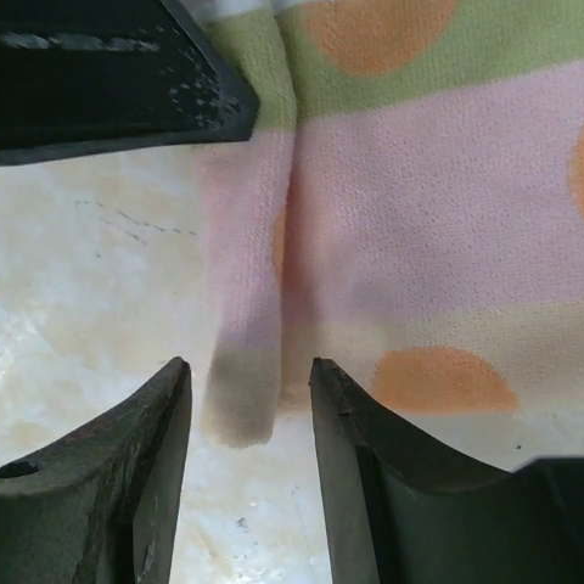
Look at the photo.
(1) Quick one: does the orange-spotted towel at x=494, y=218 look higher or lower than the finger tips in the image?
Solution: The orange-spotted towel at x=494, y=218 is higher in the image.
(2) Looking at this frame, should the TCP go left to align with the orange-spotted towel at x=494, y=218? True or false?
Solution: false
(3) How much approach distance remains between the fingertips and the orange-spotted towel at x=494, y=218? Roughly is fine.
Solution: Looks like 3 centimeters.
